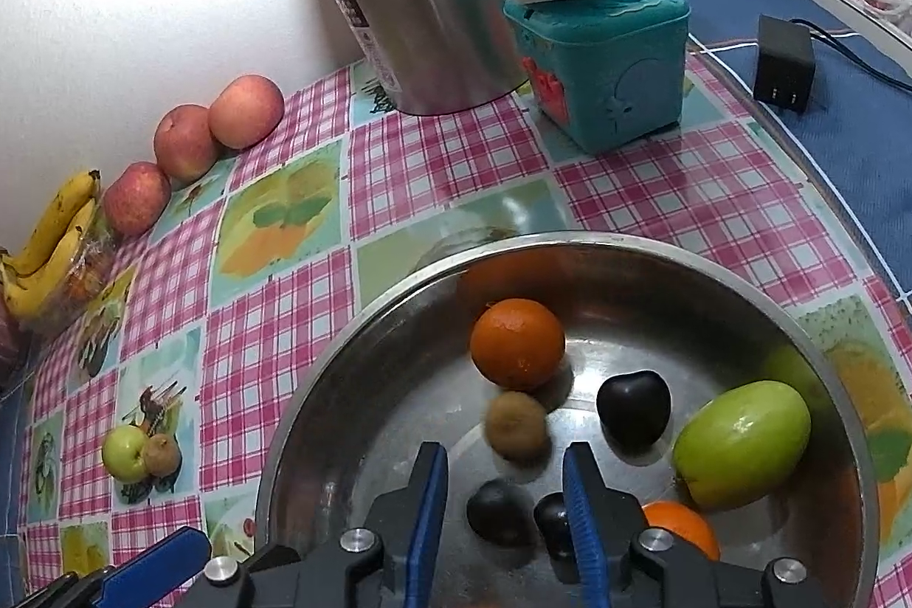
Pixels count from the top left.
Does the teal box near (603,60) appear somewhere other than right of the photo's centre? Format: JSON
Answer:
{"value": "no"}
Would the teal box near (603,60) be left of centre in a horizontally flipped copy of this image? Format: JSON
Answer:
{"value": "yes"}
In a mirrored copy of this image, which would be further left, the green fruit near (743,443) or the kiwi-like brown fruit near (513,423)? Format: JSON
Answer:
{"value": "the green fruit"}
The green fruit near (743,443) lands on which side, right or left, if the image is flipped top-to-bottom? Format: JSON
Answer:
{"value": "right"}
